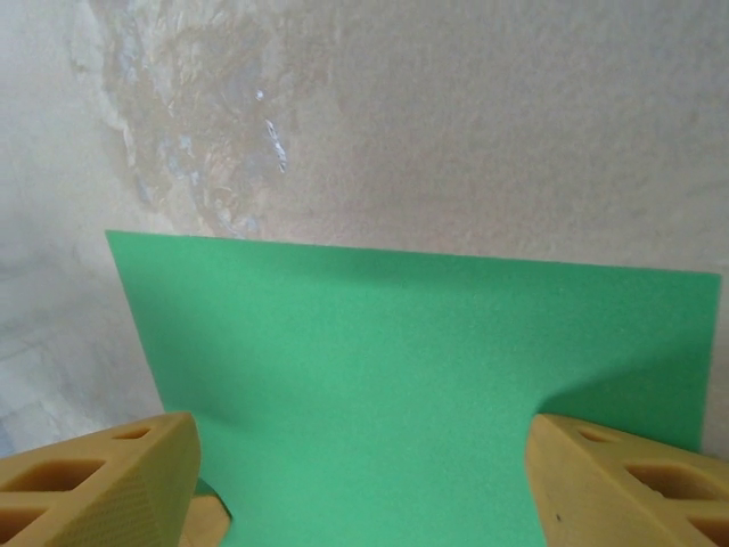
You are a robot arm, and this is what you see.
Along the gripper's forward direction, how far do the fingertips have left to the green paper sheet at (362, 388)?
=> About 0.9 in
